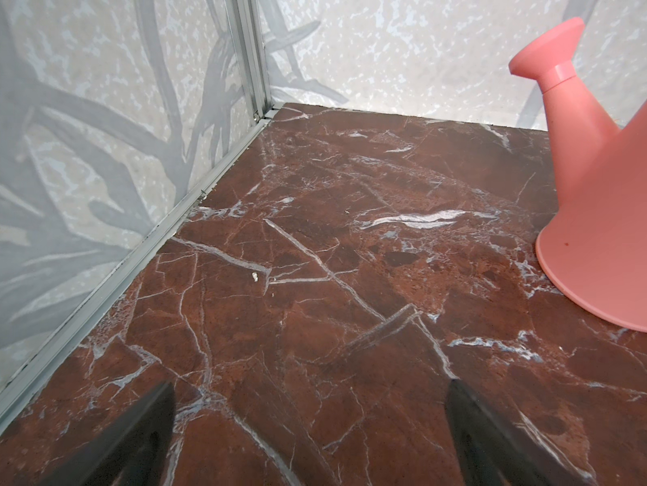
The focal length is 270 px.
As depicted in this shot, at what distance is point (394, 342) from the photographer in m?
0.187

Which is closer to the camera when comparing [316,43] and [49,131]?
[49,131]

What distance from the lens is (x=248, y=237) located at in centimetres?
24.8

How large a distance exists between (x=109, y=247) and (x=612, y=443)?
0.408 meters

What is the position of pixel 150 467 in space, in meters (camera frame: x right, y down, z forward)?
(-0.053, 0.064, 0.080)

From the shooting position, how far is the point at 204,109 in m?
0.364

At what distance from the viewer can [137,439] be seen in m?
0.074

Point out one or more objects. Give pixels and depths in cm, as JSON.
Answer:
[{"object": "watering can", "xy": [616, 211], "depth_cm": 16.5}]

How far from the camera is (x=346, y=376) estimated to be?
17.3cm

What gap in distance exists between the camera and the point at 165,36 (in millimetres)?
291

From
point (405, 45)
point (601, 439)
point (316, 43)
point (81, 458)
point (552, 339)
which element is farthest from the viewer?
point (316, 43)

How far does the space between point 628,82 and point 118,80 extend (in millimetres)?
547

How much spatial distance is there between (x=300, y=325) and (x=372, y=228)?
10.7cm

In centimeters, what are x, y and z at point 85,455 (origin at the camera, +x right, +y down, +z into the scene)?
(-5.7, 4.7, 6.2)

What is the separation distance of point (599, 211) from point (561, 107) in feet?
0.240

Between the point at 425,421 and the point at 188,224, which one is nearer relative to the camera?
the point at 425,421

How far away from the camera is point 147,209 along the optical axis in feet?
1.015

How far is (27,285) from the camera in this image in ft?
0.703
